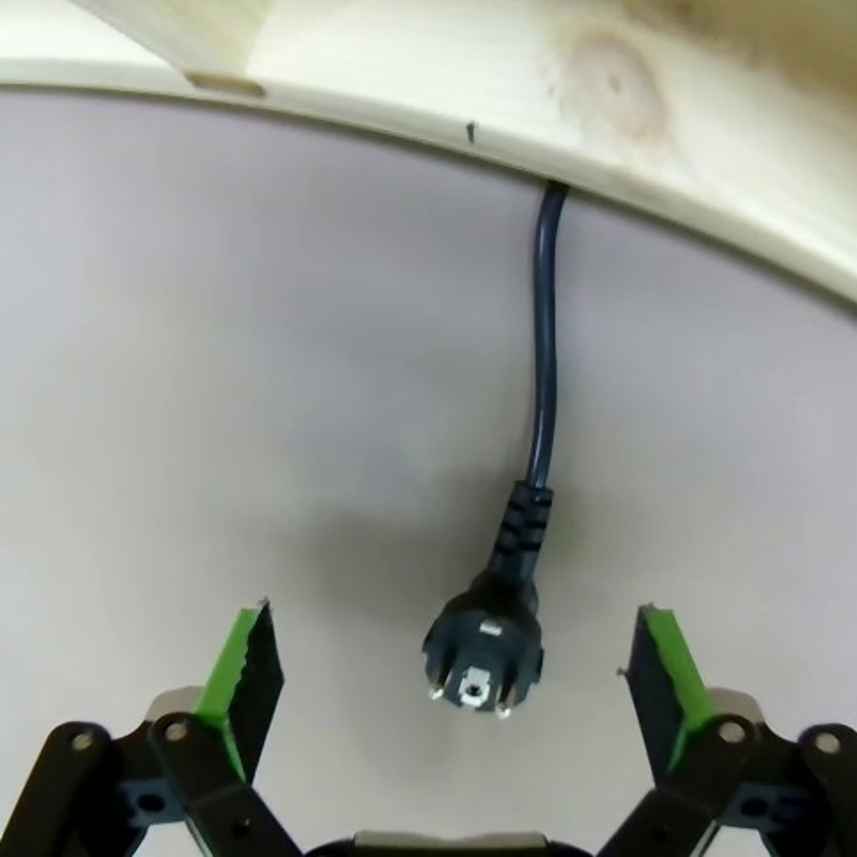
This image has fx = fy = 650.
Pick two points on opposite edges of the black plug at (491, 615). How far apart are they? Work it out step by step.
Real size ≈ 7.0 cm
Edges: (470, 707), (524, 482)
Size in the image = sqrt((524 - 470)^2 + (707 - 482)^2) = 231 px
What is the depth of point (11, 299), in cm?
21.6
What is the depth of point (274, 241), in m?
0.201
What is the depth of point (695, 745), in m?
0.088
